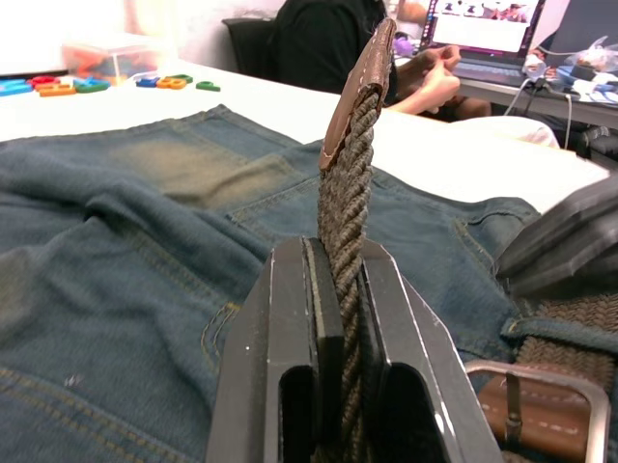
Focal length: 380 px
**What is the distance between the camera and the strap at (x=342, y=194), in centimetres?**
roughly 7.7 centimetres

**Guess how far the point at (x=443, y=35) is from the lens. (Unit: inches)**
roughly 43.7 inches

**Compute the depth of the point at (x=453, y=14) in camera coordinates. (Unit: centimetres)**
roughly 108.3 centimetres

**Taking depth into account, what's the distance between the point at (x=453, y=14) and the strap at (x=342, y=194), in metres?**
roughly 1.250 metres

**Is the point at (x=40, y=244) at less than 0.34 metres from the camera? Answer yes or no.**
yes

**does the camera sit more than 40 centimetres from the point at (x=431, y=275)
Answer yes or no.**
no

